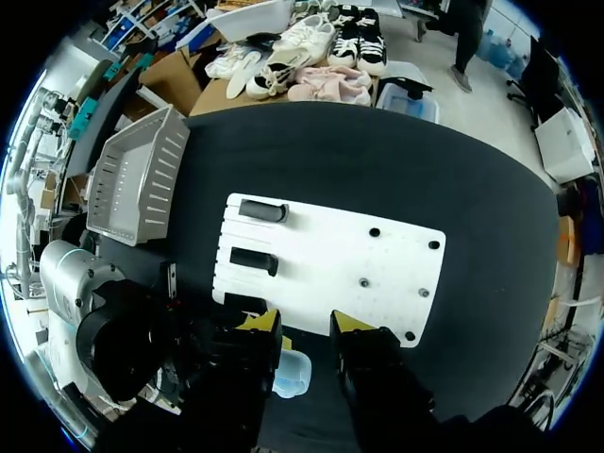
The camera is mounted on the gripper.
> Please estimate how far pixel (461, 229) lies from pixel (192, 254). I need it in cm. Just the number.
40.2
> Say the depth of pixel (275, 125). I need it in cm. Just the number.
26.8
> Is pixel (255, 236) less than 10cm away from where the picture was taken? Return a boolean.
False
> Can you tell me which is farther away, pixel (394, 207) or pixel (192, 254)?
pixel (192, 254)
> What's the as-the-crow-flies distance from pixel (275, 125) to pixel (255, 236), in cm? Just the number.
17.2
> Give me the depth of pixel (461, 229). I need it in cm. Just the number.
21.3
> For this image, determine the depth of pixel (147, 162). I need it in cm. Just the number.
21.5
